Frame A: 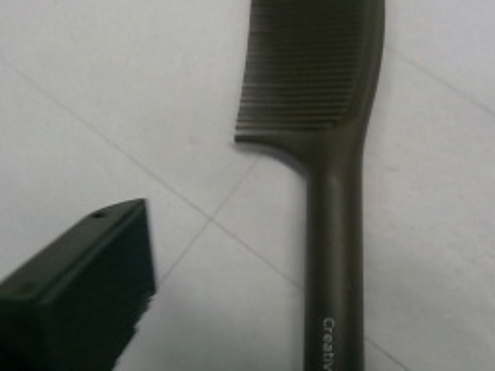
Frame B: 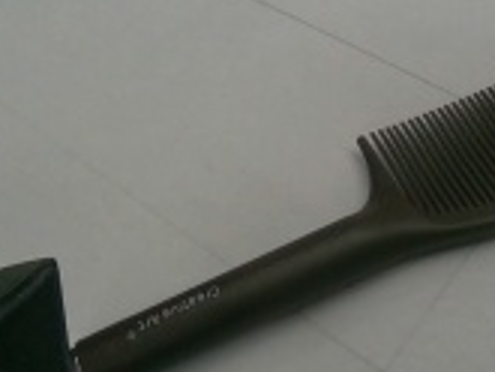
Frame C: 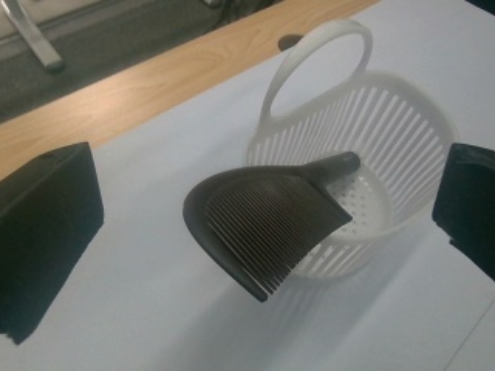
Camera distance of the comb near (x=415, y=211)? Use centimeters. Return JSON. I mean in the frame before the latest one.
{"value_cm": 19.1}
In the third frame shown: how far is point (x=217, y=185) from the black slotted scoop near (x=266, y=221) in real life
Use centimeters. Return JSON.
{"value_cm": 2.5}
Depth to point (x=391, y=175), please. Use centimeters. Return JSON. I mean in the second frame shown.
{"value_cm": 20.2}
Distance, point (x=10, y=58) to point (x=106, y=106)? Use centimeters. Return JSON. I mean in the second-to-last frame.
{"value_cm": 5.4}
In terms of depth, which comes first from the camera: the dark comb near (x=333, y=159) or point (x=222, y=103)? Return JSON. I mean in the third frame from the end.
{"value": "dark comb near (x=333, y=159)"}
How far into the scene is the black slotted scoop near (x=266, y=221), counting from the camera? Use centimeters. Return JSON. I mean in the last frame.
{"value_cm": 13.6}
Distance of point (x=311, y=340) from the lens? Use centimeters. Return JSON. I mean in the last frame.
{"value_cm": 22.3}
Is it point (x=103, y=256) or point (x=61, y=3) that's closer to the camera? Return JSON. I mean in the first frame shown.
{"value": "point (x=103, y=256)"}
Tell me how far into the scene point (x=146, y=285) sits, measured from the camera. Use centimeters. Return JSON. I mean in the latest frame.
{"value_cm": 23.5}
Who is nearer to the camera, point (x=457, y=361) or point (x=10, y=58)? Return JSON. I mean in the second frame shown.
{"value": "point (x=457, y=361)"}
